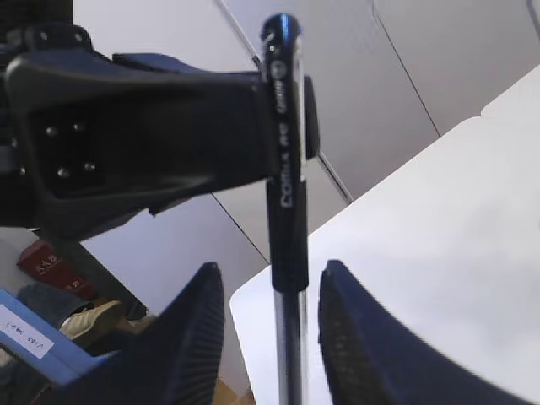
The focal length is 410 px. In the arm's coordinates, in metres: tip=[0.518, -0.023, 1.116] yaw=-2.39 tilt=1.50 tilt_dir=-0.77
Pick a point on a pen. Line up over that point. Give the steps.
Pen: pixel (286, 169)
Where the gripper would land: (267, 273)
Error right in the picture ≈ 0.024 m
Error up in the picture ≈ -0.013 m (as if seen from straight overhead; perspective puts the point's pixel above the landing spot)
Picture right, in the arm's axes = (cos(yaw), sin(yaw)) = (cos(-2.39), sin(-2.39)) = (-0.731, -0.683)
Picture up, in the arm's axes = (-sin(yaw), cos(yaw)) = (0.683, -0.731)
Move = error right · picture right + error up · picture up = 0.024 · (-0.731, -0.683) + (-0.013) · (0.683, -0.731) = (-0.026, -0.007) m
Target = tip + move = (0.518, -0.023) + (-0.026, -0.007) = (0.492, -0.030) m
Length of the move = √((-0.026)² + (-0.007)²) = 0.027 m
Lined up already (within 0.02 m)? 0.027 ≥ 0.02, so no
